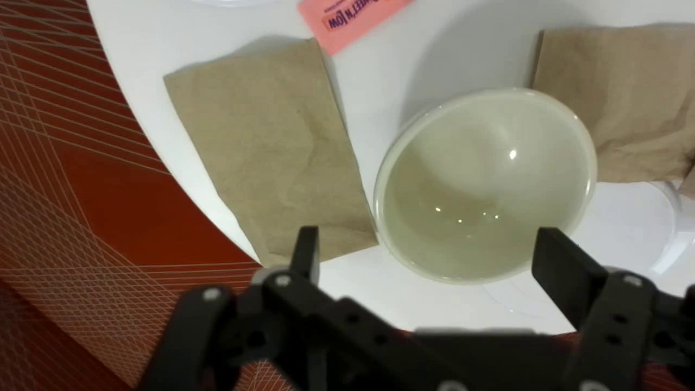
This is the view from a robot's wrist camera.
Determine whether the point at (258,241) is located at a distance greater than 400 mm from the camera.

No

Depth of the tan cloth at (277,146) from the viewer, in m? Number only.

0.278

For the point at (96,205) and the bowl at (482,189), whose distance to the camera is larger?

point at (96,205)

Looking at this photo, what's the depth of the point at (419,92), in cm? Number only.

26.3

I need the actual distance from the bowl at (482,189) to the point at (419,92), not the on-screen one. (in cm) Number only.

9.1

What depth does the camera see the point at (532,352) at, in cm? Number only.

8.9

